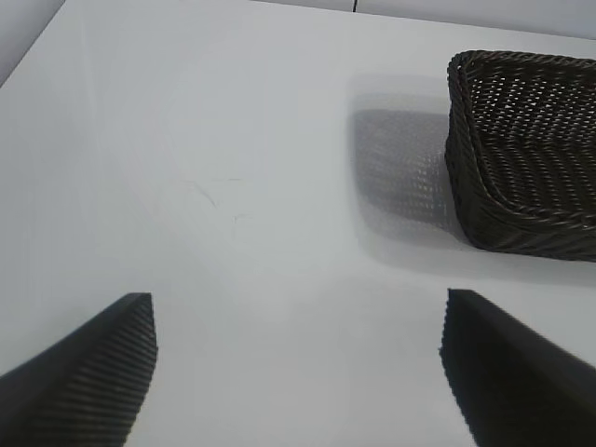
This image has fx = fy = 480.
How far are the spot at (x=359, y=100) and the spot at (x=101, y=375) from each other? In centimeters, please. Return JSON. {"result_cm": 49.8}
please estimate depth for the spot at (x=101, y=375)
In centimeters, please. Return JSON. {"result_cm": 9.2}
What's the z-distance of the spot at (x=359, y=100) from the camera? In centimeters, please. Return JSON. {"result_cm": 55.2}
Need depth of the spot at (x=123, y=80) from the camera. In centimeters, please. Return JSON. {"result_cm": 52.7}
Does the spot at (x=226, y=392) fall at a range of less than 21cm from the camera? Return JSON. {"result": false}
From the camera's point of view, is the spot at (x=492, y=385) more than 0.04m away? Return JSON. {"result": true}
